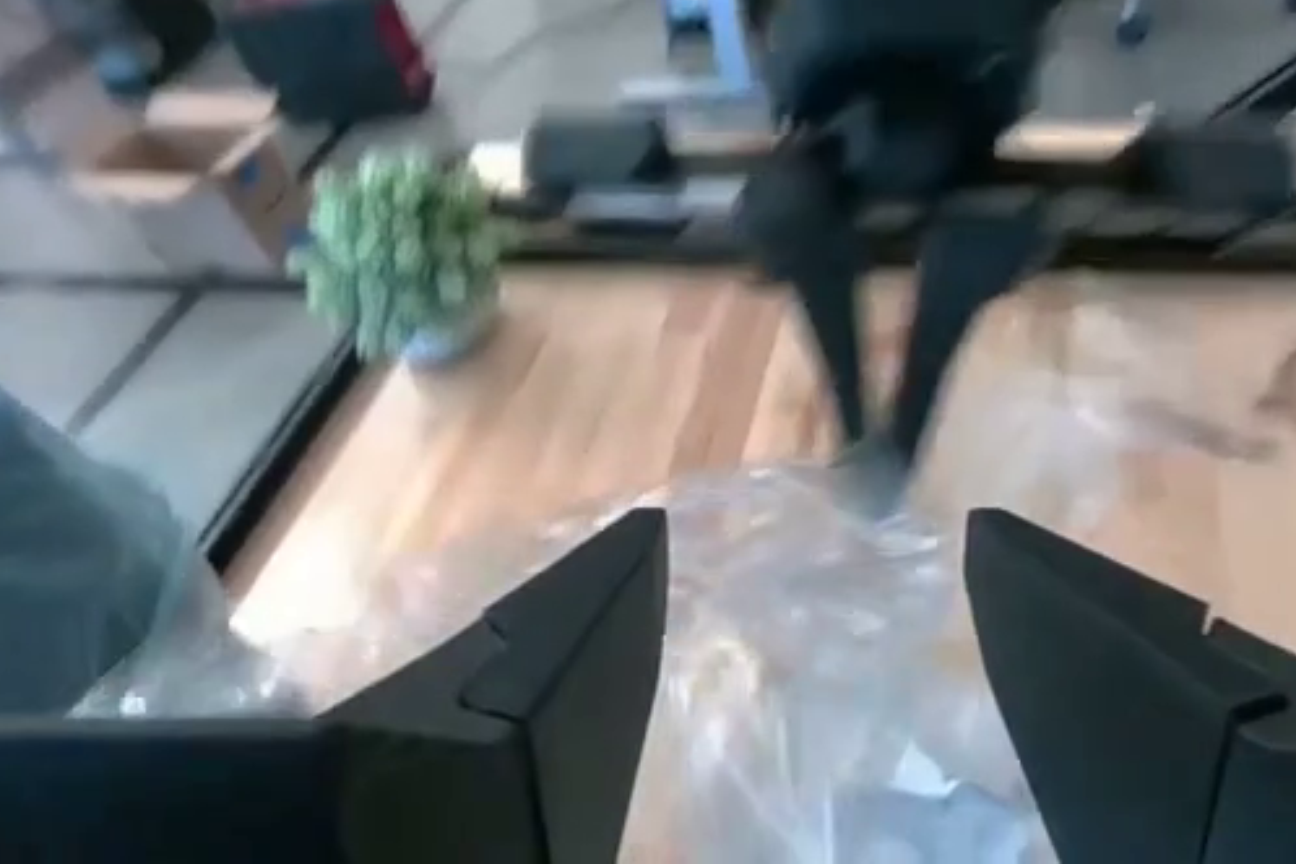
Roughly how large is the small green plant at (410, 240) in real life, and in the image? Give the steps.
Physical size ≈ 13.1 cm
Endpoints: (304, 284), (487, 209)
Size in the image = √((487 − 304)² + (284 − 209)²) = 198 px
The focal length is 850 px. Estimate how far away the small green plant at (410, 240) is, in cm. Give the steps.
Depth = focal length × physical size / size in the image = 850 × 13.1 / 198 = 56.2 cm
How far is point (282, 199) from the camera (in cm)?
213.7
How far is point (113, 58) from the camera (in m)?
2.98
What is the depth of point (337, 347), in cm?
64.5
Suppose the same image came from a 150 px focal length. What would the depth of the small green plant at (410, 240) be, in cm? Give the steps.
Depth = focal length × physical size / size in the image = 150 × 13.1 / 198 = 9.9 cm
